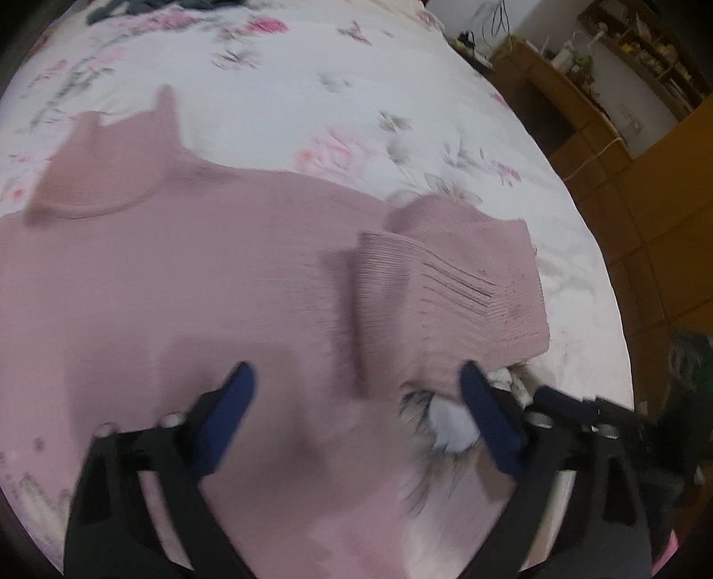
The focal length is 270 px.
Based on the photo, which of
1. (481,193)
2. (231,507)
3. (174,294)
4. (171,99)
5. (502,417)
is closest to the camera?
(502,417)

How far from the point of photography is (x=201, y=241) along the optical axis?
168 millimetres

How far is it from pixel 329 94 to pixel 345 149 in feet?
0.332

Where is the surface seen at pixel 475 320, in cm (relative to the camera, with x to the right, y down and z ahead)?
(9.3, 2.2, 20.1)

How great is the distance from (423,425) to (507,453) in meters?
0.112

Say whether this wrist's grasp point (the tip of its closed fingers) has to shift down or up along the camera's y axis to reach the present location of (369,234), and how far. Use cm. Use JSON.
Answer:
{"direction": "up", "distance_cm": 7.3}

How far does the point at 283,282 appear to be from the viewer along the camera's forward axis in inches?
6.94

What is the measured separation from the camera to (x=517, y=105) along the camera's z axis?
1.238 m

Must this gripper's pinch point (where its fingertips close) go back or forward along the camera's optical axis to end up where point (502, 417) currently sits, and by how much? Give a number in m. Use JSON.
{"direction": "back", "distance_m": 0.057}

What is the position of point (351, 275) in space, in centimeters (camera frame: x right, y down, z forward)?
(-0.4, -1.1, 19.0)

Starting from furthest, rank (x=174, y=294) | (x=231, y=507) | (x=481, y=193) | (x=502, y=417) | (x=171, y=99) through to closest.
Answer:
(x=481, y=193), (x=171, y=99), (x=174, y=294), (x=231, y=507), (x=502, y=417)

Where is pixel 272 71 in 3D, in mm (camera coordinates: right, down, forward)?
(-112, -291, 260)

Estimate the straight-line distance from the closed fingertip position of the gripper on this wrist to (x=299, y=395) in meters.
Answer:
0.050

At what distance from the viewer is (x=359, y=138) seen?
0.247 metres

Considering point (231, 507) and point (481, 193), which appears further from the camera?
point (481, 193)

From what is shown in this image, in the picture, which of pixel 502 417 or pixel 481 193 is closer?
pixel 502 417

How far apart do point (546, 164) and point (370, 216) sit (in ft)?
1.774

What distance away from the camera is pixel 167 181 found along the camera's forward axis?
0.556 ft

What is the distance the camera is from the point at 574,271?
298 millimetres

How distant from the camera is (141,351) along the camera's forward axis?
13.0 cm

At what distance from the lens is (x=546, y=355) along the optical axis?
226 mm

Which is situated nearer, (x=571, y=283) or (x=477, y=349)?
(x=477, y=349)

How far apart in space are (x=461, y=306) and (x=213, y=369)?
0.176 m

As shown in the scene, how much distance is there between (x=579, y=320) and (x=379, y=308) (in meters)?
0.307

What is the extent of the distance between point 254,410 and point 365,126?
0.282m

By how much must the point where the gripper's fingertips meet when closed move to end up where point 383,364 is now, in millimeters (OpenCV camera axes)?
(17, 12, 42)

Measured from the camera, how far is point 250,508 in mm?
116
